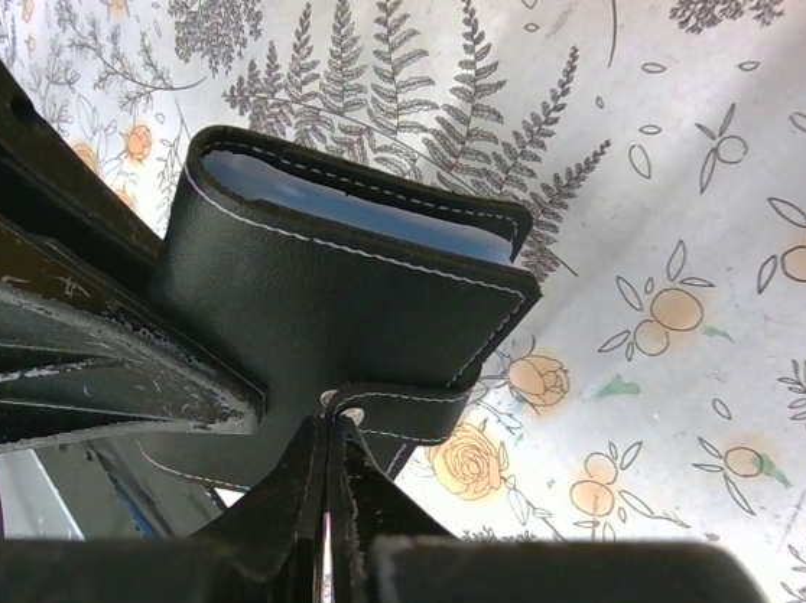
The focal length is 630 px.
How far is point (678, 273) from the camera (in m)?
0.166
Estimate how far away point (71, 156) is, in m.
0.142
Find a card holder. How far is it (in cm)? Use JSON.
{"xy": [340, 280], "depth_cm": 12.1}
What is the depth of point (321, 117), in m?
0.232
